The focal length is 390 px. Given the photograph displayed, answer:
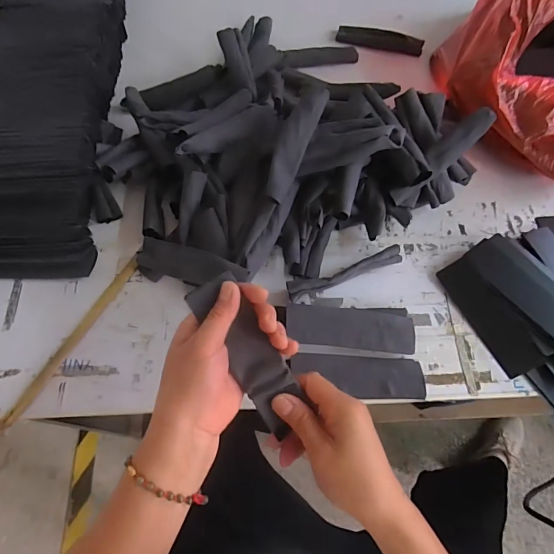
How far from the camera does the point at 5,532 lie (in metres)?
1.032

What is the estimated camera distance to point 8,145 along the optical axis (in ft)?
1.508

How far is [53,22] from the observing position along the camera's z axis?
53.8cm

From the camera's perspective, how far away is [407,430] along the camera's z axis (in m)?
1.197

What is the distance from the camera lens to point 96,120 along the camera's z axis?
20.22 inches

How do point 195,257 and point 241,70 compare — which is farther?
point 241,70

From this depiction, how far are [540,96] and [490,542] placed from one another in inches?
27.17

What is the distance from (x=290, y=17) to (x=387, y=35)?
407 millimetres

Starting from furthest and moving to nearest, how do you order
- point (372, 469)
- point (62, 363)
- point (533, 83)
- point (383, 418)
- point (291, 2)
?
point (383, 418)
point (291, 2)
point (533, 83)
point (62, 363)
point (372, 469)

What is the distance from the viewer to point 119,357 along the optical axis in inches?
17.70

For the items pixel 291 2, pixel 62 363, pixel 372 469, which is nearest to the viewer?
pixel 372 469

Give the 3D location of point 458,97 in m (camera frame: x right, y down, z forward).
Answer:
(0.276, -0.272, 0.595)

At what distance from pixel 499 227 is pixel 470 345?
7.19 inches

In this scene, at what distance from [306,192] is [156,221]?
0.623 ft

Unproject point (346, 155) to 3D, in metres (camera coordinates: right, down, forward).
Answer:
(0.083, -0.146, 0.471)

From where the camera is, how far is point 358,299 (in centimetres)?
49.4

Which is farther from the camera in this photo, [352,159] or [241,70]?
[241,70]

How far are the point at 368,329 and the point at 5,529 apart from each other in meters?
1.176

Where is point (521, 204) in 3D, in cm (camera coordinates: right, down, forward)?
(35.0, -10.4, 56.1)

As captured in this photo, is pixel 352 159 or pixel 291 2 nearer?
pixel 352 159

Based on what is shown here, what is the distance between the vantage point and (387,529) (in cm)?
28.7

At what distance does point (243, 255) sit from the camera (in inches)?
17.49

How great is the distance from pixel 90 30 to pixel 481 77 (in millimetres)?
543
